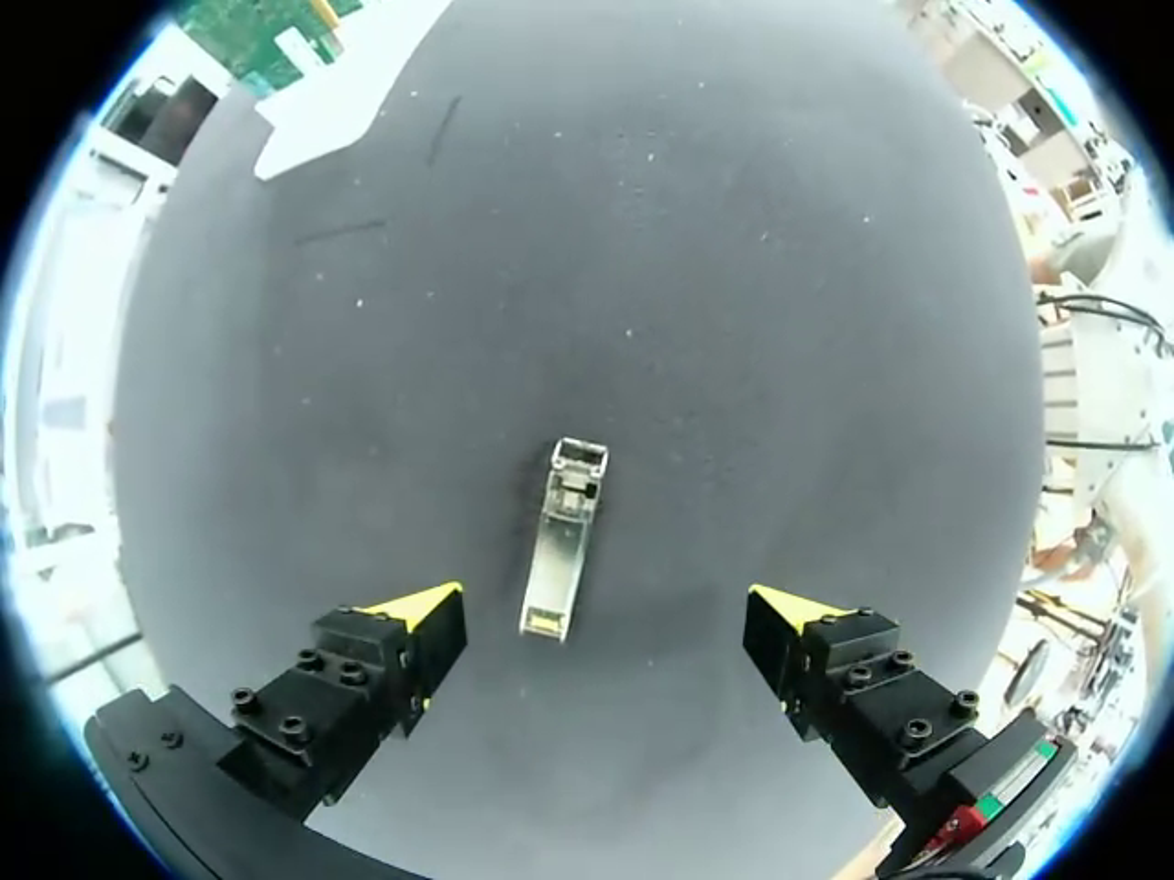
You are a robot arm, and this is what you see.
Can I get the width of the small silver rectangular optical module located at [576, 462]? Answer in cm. 1.4cm
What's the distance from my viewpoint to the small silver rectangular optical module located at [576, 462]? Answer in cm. 10.3cm
